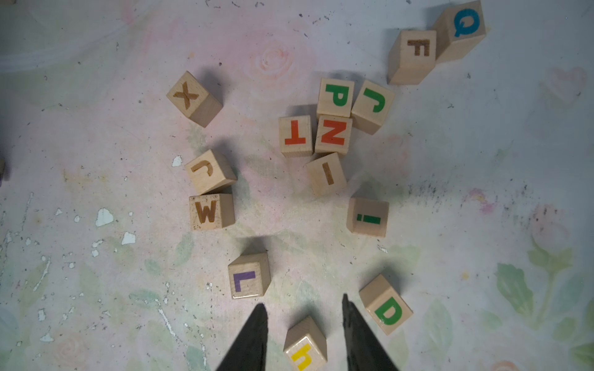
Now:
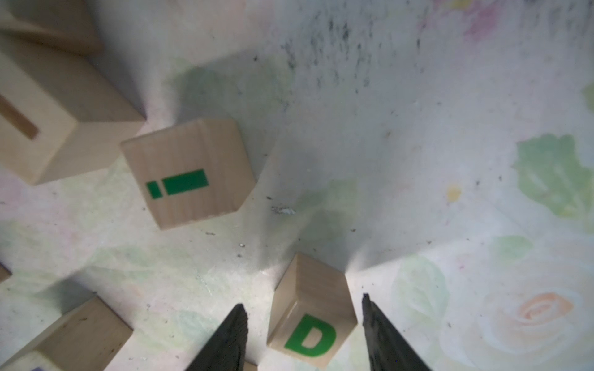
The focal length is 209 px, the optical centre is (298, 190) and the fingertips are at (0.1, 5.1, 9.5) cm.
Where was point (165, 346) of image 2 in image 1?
[281, 300]
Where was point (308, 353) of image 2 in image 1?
[384, 321]
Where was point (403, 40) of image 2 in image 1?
[455, 202]
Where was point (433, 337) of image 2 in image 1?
[438, 365]
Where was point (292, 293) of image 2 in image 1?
[385, 285]
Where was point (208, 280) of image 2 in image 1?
[328, 269]
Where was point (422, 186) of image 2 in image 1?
[450, 265]
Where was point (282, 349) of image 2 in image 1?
[372, 312]
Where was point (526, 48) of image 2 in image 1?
[504, 225]
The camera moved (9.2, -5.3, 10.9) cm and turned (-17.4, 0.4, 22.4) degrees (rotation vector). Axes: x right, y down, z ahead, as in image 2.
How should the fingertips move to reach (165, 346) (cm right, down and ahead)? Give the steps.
Same point in image 1: (281, 300)
Lens distortion: small
With the camera's turn undone = (281, 300) rotated by (17.4, -0.4, -22.4) degrees = (309, 228)
Disparity in x = 309 - 165 = 144 px
Pixels from centre = 309 - 298 = 11 px
Depth = (focal length × move right - pixels from centre × move ahead) / disparity = (209 × 9.2 - 11 × 10.9) / 144 = (1922.8 - 119.9) / 144 = 1802.9 / 144 = 12.5 cm
Right of the camera ≈ -8.0 cm
Down from the camera ≈ 8.7 cm
Offset = (right, down, depth) - fingertips = (-8.0, 8.7, 12.5) - (0.1, 5.1, 9.5) = (-8.1, 3.6, 3.0) cm
Between the fingers? no
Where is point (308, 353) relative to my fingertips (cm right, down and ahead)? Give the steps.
Same point in image 1: (384, 321)
Lens distortion: small
With the camera's turn undone = (384, 321) rotated by (17.4, -0.4, -22.4) degrees = (401, 210)
Disparity in y = 210 - 353 = -143 px
Pixels from centre = 210 - 190 = 20 px
Depth = (focal length × move down - pixels from centre × move ahead) / disparity = (209 × (-5.3) - 20 × 10.9) / (-143) = (-1107.7 - 218) / (-143) = -1325.7 / (-143) = 9.3 cm
Right of the camera ≈ 0.4 cm
Down from the camera ≈ 6.8 cm
Offset = (right, down, depth) - fingertips = (0.4, 6.8, 9.3) - (0.1, 5.1, 9.5) = (0.3, 1.7, -0.2) cm
Between the fingers? maybe
